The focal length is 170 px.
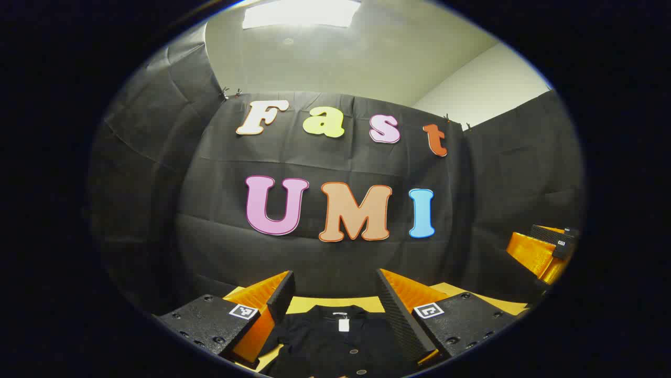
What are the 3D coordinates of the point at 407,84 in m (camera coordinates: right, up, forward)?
(0.993, 1.666, 1.699)

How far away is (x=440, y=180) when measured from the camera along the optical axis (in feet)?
2.719

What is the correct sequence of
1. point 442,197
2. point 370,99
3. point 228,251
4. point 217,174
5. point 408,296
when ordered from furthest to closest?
1. point 370,99
2. point 442,197
3. point 217,174
4. point 228,251
5. point 408,296

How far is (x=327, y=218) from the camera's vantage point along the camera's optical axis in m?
0.704

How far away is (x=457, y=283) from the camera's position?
59.9 cm

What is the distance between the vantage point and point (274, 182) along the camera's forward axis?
726 mm

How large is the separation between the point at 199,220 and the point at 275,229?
418 mm

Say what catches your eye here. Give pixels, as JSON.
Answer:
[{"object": "garment", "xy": [335, 341]}]

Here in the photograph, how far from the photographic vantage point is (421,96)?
6.174 ft

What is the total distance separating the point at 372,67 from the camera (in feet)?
4.866

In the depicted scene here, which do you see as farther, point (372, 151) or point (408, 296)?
point (372, 151)

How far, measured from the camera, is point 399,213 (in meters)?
0.756

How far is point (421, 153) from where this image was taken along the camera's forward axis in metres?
0.856

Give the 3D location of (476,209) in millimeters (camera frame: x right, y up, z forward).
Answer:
(788, -117, 677)

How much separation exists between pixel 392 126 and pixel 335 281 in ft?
3.261

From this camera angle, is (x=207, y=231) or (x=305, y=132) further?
(x=305, y=132)

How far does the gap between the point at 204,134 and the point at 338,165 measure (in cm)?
85.1

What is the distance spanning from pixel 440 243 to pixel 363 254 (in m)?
0.446
